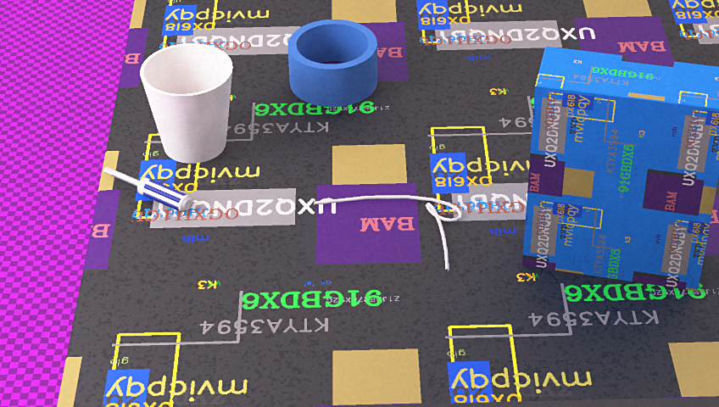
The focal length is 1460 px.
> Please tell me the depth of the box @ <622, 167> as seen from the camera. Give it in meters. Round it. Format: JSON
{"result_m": 1.2}
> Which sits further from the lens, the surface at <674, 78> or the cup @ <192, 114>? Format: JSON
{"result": "cup @ <192, 114>"}
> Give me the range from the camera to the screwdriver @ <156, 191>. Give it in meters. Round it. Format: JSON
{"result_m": 1.4}
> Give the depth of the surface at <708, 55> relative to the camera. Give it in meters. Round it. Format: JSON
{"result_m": 1.6}
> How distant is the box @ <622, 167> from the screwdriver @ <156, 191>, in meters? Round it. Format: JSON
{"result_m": 0.4}
